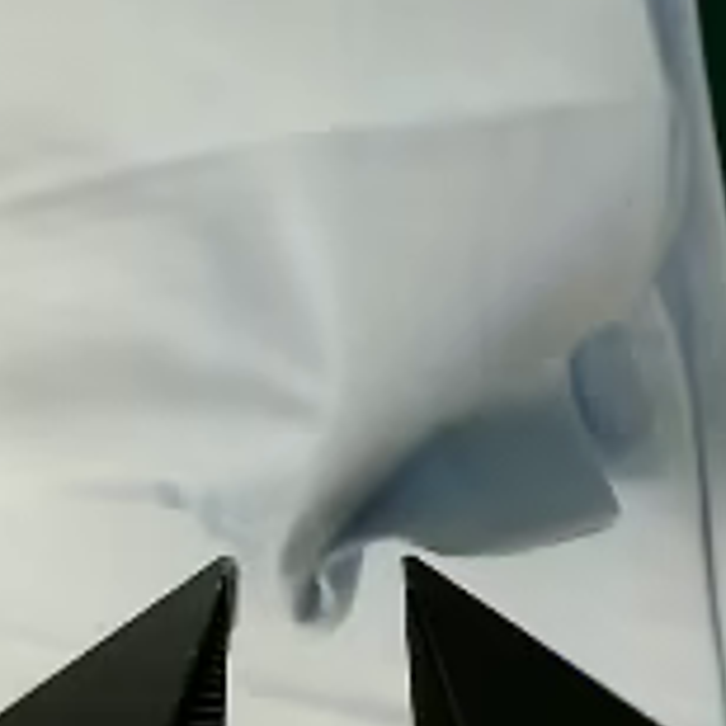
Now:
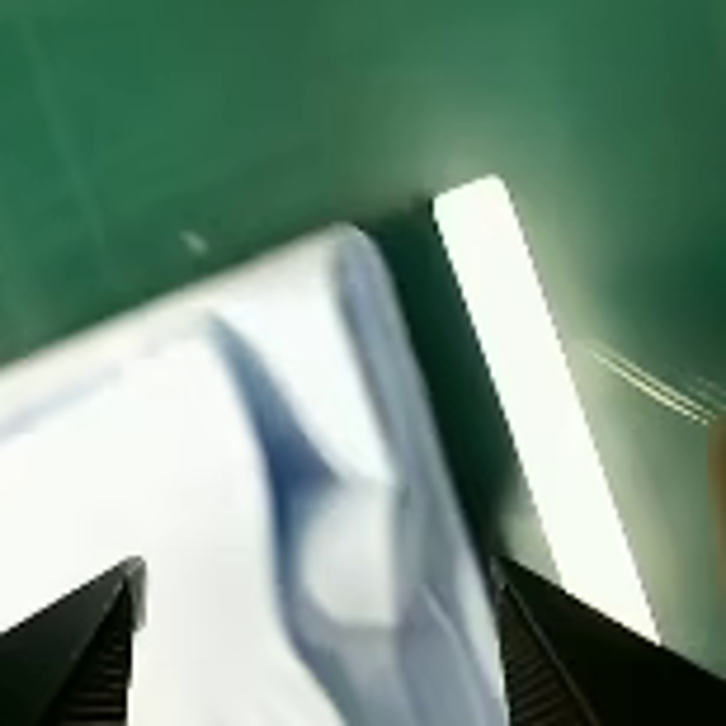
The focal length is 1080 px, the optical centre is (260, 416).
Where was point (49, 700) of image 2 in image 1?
on the gripper
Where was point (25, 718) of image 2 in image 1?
on the gripper
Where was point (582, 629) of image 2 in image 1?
on the gripper
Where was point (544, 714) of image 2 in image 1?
on the gripper
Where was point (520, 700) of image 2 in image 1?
on the gripper
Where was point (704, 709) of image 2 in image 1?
on the gripper
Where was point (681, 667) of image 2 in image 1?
on the gripper
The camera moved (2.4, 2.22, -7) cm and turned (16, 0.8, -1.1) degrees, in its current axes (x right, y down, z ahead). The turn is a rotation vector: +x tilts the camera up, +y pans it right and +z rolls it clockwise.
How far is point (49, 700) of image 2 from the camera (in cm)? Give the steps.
Same point in image 1: it moves with the camera, so can't triangulate
Depth by eye: about 12.2 cm
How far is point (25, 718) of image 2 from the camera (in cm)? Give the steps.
Same point in image 1: it moves with the camera, so can't triangulate
Depth by eye: about 11.6 cm
